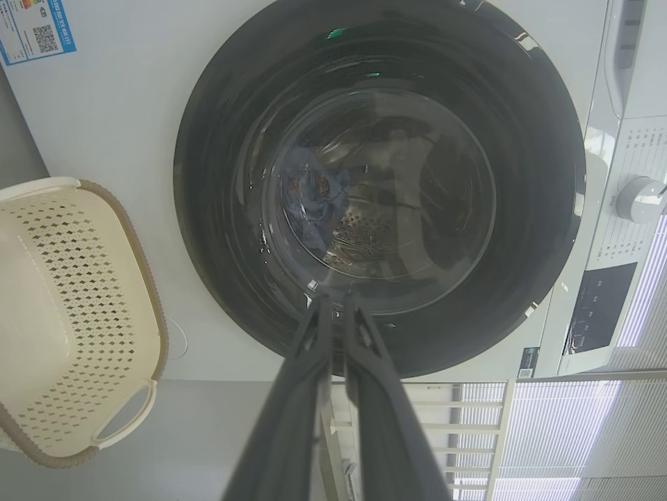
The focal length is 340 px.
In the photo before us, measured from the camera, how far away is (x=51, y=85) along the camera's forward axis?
0.415m

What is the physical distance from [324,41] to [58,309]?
50.9 cm

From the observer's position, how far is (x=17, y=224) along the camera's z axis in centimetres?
43.5

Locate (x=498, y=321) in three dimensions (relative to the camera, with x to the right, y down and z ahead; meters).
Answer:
(0.217, 0.093, 0.431)

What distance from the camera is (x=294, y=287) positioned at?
0.487 meters

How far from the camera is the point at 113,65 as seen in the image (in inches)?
15.58

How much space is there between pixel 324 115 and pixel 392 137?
0.291 ft

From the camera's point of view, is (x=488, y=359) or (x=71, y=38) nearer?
(x=71, y=38)

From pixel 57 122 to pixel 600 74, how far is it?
637 millimetres

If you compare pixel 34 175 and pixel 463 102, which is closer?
pixel 463 102

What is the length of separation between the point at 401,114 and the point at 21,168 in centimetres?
50.1

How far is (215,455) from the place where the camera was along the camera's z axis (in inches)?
34.63

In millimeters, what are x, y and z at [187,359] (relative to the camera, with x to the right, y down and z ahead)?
(-254, 191, 590)

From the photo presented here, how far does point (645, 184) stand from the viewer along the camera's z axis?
1.234 feet

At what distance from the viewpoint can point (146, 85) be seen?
0.402m

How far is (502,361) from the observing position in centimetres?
51.3

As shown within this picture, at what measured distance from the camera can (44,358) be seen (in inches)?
18.28

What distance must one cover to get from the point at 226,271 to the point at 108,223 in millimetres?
166

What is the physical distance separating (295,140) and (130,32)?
0.210 metres

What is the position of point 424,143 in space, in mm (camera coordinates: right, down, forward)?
(113, -132, 422)
